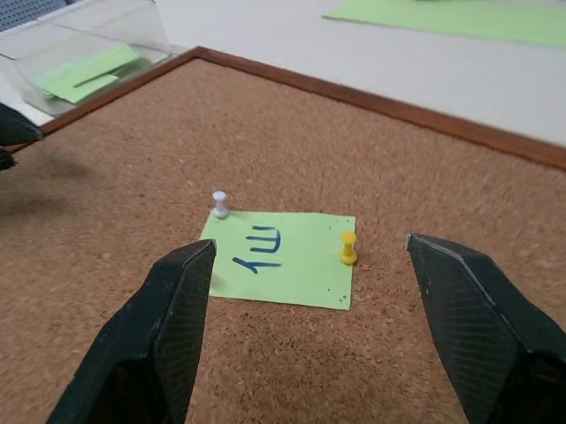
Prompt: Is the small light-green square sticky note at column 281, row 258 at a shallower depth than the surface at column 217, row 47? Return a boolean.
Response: True

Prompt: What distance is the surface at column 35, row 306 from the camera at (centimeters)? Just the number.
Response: 15.9

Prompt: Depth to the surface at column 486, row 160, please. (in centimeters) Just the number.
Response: 18.7

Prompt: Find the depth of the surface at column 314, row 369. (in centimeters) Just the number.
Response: 12.4

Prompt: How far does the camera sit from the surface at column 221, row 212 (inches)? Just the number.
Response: 7.1

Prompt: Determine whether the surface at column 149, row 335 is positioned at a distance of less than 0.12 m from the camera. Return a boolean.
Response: True

